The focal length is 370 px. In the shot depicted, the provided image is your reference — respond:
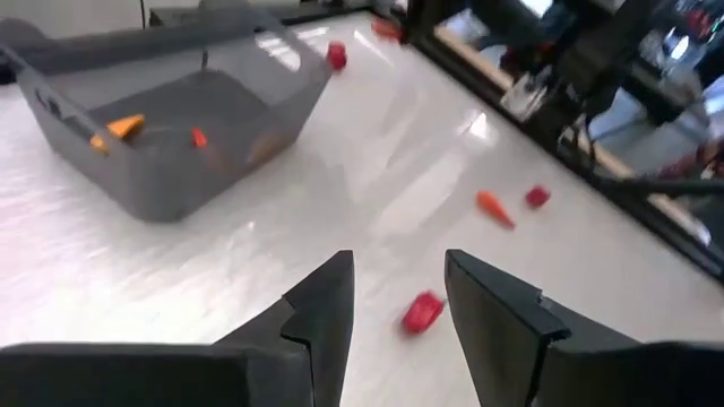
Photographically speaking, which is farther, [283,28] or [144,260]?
[283,28]

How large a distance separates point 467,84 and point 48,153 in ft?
1.825

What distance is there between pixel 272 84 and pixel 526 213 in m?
0.336

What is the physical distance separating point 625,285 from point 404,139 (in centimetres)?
32.5

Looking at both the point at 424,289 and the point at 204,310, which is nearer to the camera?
the point at 204,310

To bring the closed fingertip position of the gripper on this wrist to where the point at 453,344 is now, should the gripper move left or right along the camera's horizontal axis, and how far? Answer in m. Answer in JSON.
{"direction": "right", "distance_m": 0.062}

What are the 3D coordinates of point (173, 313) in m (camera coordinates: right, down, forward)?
(-0.121, 0.067, 0.230)

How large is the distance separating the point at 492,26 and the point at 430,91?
0.264 m

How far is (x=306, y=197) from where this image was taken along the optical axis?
331 mm

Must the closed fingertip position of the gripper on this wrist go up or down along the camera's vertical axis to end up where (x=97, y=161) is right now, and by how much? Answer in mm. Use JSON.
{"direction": "up", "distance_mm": 48}

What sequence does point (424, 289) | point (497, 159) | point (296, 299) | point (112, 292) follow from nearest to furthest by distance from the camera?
point (296, 299), point (112, 292), point (424, 289), point (497, 159)

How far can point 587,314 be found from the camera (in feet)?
1.268

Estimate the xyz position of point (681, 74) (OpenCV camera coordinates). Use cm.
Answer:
(100.0, -42.1, 114.6)

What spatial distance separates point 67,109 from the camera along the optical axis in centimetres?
20.4

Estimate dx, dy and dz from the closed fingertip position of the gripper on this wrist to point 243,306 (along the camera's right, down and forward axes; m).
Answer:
(-0.093, 0.049, 0.141)

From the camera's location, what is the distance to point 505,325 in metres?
0.070

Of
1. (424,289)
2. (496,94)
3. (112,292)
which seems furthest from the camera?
(496,94)

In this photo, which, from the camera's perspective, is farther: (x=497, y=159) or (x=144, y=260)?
(x=497, y=159)

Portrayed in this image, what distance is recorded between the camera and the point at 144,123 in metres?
0.302

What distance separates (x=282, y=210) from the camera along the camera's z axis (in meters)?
0.312

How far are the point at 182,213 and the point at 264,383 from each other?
0.250m

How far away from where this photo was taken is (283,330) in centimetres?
6.2

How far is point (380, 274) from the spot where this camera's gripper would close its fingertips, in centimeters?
20.7

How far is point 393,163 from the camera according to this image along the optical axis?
16.20 inches

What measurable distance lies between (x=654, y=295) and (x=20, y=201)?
0.640 m

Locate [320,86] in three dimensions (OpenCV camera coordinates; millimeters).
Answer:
(-38, -104, 316)

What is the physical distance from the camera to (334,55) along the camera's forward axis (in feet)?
1.545
